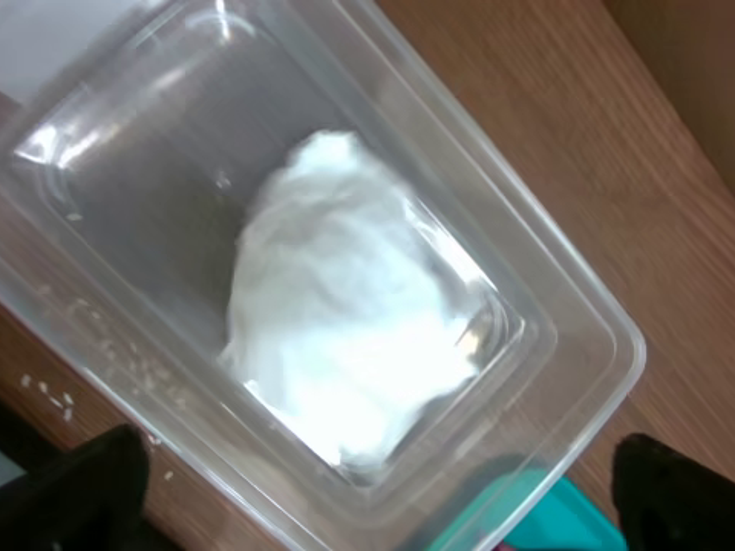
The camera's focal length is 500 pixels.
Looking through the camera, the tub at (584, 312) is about 10.0 inches away.
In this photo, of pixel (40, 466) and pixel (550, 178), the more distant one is pixel (550, 178).
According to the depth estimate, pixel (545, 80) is 13.2 inches from the camera.
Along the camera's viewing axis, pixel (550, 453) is 9.6 inches out.
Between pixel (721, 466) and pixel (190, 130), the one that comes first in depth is pixel (190, 130).
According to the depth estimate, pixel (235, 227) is 11.8 inches from the camera.
